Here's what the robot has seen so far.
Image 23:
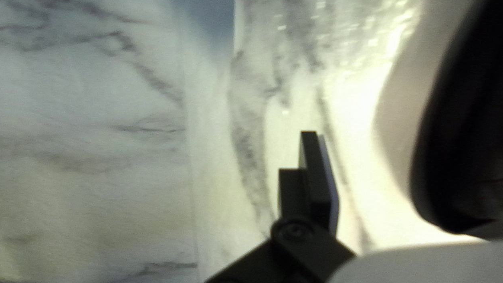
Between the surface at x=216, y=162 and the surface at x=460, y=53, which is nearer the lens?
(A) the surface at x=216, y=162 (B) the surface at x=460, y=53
B

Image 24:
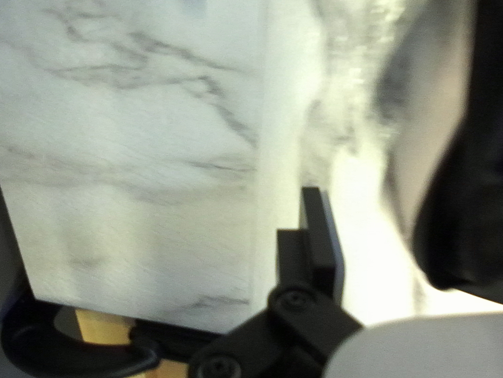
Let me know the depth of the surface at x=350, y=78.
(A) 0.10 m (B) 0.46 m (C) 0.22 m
C

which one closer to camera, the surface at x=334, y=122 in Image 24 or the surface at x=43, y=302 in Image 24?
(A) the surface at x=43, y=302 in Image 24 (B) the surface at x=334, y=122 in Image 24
B

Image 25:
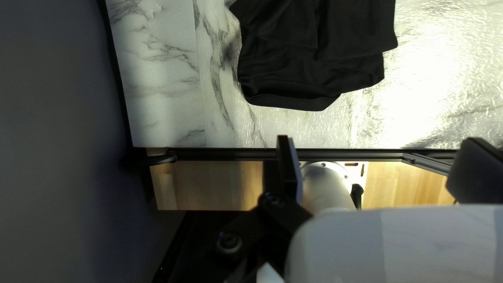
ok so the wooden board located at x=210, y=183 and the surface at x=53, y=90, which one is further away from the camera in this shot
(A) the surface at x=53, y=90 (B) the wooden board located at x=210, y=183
B

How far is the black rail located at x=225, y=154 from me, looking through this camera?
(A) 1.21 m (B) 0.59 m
B

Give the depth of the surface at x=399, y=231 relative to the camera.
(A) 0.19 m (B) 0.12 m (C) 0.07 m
C

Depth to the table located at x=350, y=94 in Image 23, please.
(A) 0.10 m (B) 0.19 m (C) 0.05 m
B

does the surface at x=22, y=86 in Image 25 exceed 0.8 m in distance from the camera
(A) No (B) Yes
A

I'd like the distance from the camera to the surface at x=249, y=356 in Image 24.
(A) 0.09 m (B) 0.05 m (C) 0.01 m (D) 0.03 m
A

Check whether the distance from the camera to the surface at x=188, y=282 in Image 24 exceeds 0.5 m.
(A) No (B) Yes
A

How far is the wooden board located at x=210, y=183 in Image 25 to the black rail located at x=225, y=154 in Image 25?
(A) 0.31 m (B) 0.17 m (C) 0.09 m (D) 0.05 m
C

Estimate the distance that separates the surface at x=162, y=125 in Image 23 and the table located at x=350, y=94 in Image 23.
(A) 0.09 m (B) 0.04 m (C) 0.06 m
A

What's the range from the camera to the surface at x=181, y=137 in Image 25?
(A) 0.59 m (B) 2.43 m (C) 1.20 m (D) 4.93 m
A

